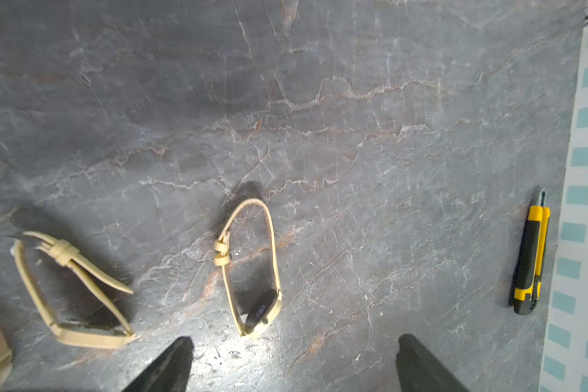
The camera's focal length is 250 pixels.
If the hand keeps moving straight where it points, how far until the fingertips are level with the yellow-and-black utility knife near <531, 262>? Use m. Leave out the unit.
0.208

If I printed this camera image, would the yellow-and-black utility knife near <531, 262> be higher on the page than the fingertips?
yes

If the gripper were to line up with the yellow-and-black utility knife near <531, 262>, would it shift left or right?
right

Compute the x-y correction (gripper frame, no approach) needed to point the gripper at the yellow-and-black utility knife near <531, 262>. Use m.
0.326 to the right, 0.120 down

